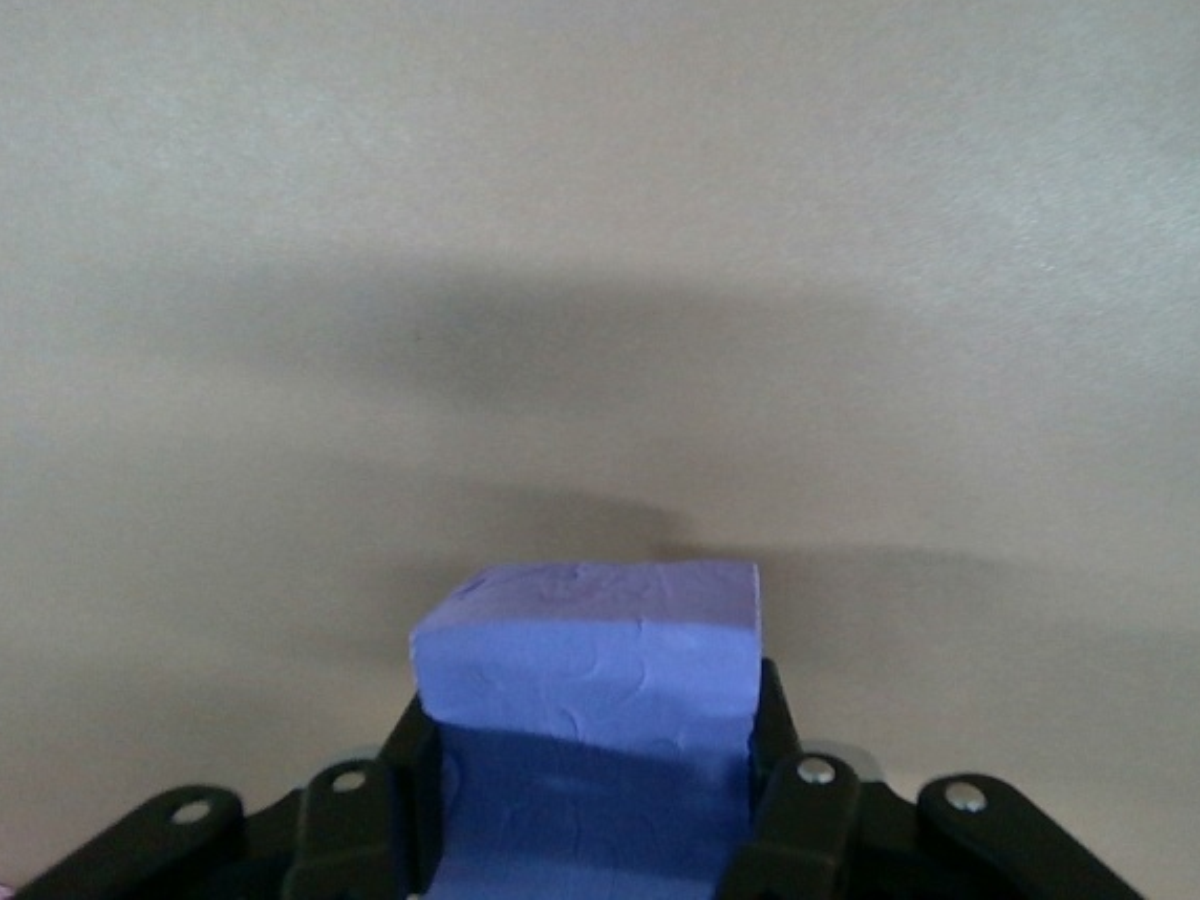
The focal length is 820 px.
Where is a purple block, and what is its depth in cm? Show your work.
Location: (590, 691)
Edges: (443, 731), (750, 731)
Apparent span = 750 − 443 = 307 px
Real span ≈ 5.0 cm
Distance = focal length × real span ÷ apparent span = 820 × 5.0 ÷ 307 = 13.4 cm
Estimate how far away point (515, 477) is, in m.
0.237
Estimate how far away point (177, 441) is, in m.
0.256
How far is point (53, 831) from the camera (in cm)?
28.7
